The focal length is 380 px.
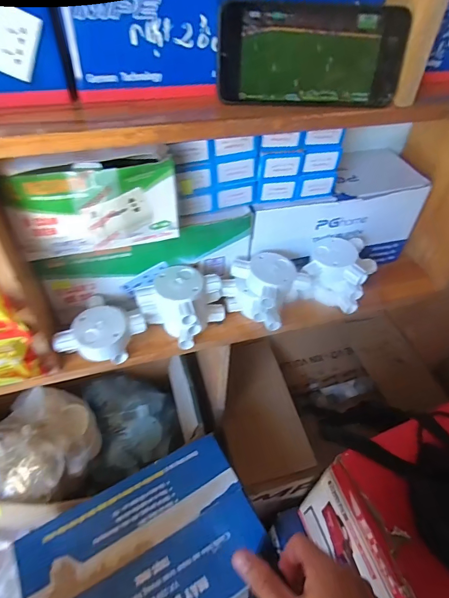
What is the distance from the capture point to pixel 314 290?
0.587 meters

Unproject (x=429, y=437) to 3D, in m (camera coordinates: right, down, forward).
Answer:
(0.283, 0.191, 0.533)

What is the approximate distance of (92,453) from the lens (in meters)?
0.674

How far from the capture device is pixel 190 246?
51.3cm

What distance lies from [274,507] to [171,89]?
69.9 cm

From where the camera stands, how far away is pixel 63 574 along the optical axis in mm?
498

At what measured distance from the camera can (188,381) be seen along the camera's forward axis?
74.4cm

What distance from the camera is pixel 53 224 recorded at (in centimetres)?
38.8

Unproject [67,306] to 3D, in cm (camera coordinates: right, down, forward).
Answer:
(-20.9, 1.0, 51.0)

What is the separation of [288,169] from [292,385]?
541 millimetres

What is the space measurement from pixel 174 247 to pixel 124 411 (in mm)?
396

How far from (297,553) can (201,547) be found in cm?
24.5

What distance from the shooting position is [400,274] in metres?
0.703

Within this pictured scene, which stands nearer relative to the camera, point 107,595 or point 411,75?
point 411,75

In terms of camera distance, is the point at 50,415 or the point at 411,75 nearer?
the point at 411,75

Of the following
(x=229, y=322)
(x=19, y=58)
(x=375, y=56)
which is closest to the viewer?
(x=19, y=58)

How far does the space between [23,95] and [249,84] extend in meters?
0.196

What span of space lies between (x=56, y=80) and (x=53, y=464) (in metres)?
0.549

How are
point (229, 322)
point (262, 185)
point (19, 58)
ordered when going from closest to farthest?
point (19, 58) < point (262, 185) < point (229, 322)

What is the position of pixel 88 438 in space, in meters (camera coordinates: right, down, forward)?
(-0.235, 0.242, 0.668)

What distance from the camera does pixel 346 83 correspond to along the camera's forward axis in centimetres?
35.1

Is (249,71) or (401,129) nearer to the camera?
(249,71)

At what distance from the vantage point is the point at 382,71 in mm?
352
